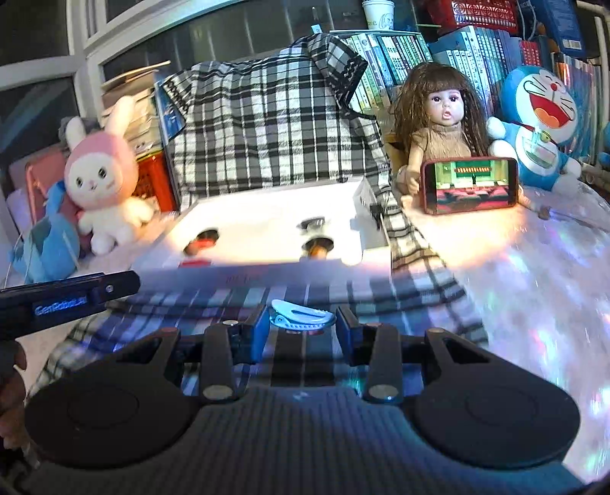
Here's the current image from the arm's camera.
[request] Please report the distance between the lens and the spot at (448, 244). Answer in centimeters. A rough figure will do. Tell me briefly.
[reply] The range from the camera to the spot at (448, 244) is 30 cm.
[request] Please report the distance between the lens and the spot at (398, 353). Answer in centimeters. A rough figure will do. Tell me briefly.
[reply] The range from the camera to the spot at (398, 353) is 7 cm.
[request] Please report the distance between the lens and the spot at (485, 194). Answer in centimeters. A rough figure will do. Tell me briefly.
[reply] The range from the camera to the spot at (485, 194) is 35 cm.
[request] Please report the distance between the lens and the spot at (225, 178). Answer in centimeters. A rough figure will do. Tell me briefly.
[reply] The range from the camera to the spot at (225, 178) is 49 cm.
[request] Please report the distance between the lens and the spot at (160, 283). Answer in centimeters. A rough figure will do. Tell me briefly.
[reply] The range from the camera to the spot at (160, 283) is 30 cm.
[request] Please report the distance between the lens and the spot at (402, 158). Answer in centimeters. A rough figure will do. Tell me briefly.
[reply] The range from the camera to the spot at (402, 158) is 49 cm.
